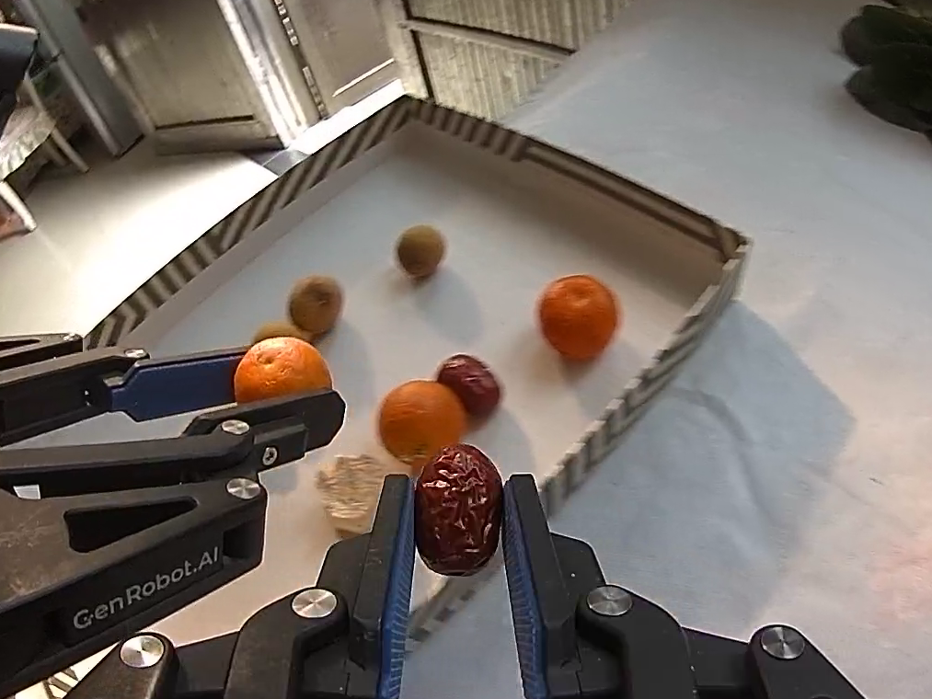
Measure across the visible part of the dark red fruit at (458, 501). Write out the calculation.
Actual span ≈ 2.9 cm
Opposite edges: (458, 444), (458, 575)
Span in pixels = 575 - 444 = 131 px
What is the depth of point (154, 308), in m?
0.284
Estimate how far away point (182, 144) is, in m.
2.072
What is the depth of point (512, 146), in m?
0.288
